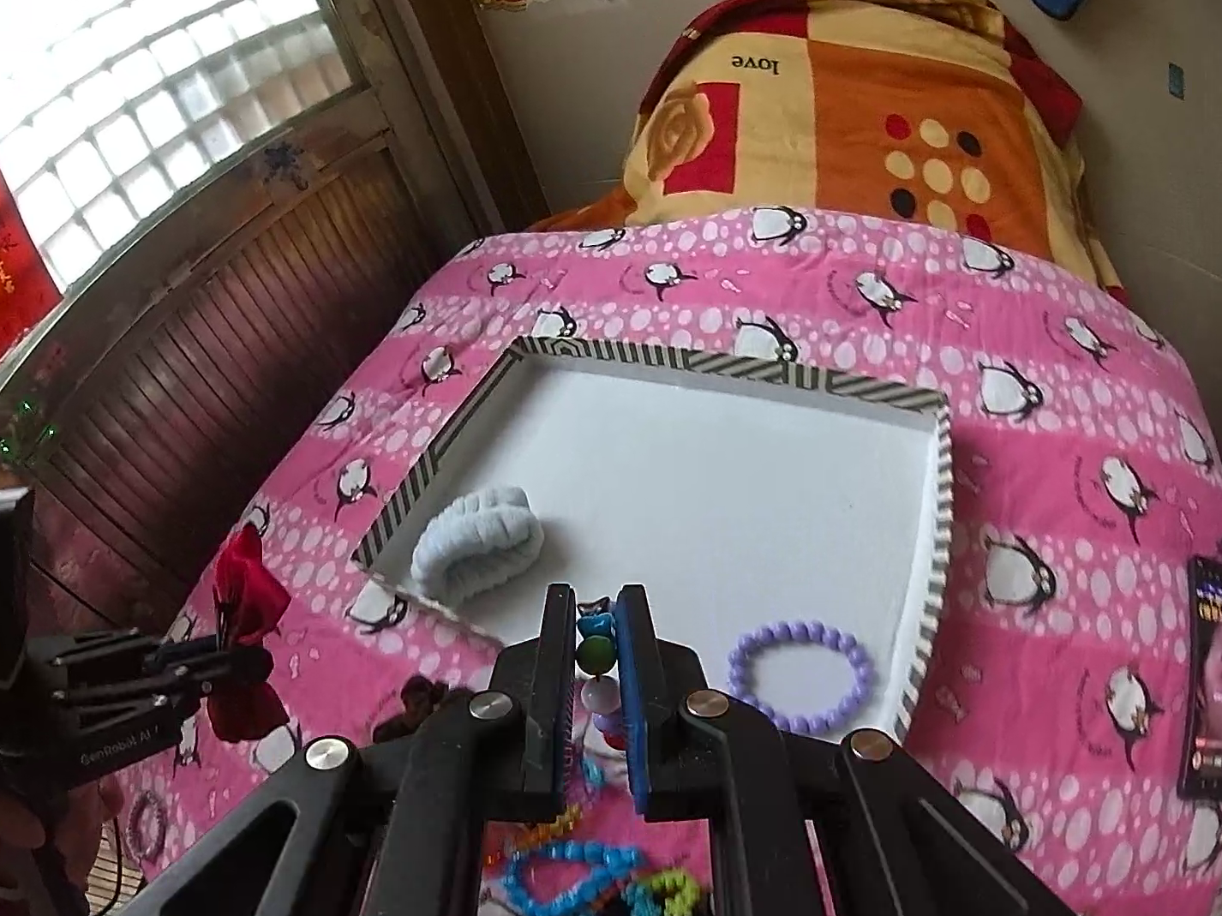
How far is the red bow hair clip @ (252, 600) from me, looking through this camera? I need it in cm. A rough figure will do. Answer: 20
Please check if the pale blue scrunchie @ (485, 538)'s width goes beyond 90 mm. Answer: no
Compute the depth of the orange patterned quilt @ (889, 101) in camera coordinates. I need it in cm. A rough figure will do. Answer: 38
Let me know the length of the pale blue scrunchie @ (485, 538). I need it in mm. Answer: 80
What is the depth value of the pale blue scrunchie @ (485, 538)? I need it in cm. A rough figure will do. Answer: 29
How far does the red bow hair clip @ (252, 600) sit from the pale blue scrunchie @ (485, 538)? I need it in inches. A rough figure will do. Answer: 5
